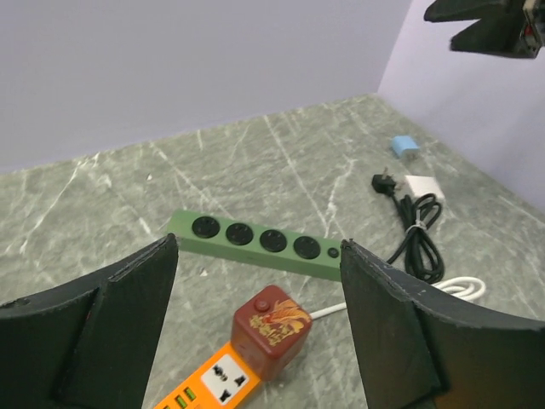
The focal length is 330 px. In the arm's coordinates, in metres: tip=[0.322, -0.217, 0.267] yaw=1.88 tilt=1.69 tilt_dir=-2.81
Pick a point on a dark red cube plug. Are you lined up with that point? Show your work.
Dark red cube plug: pixel (271, 331)
Going straight down, the gripper lands at: (228, 400)
Offset right in the picture ≈ 0.028 m
Offset up in the picture ≈ 0.039 m
Picture right, in the arm's axes = (cos(yaw), sin(yaw)) = (cos(1.88), sin(1.88)) = (-0.304, 0.953)
Picture up, in the arm's axes = (-sin(yaw), cos(yaw)) = (-0.953, -0.304)
Move = offset right · picture right + offset up · picture up = 0.028 · (-0.304, 0.953) + 0.039 · (-0.953, -0.304) = (-0.046, 0.015) m
Target = tip + move = (0.322, -0.217) + (-0.046, 0.015) = (0.276, -0.202) m
Length of the move = √((-0.046)² + 0.015²) = 0.048 m
Lined up (within 0.02 m)? 0.048 ≥ 0.02, so no
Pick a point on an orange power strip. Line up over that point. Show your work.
Orange power strip: pixel (213, 383)
Going straight down, the gripper lands at: (228, 400)
Offset right in the picture ≈ -0.016 m
Offset up in the picture ≈ 0.013 m
Picture right, in the arm's axes = (cos(yaw), sin(yaw)) = (cos(1.88), sin(1.88)) = (-0.304, 0.953)
Picture up, in the arm's axes = (-sin(yaw), cos(yaw)) = (-0.953, -0.304)
Move = offset right · picture right + offset up · picture up = -0.016 · (-0.304, 0.953) + 0.013 · (-0.953, -0.304) = (-0.008, -0.019) m
Target = tip + move = (0.322, -0.217) + (-0.008, -0.019) = (0.314, -0.236) m
Length of the move = √((-0.008)² + (-0.019)²) = 0.021 m
Lined up before moving (within 0.02 m)? 0.021 ≥ 0.02, so no
